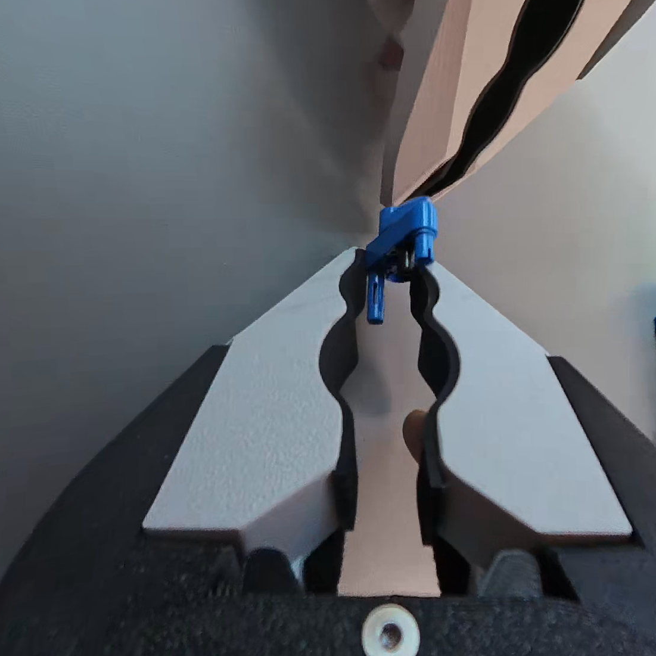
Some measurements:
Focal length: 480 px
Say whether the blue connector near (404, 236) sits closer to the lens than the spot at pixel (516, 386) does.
No.
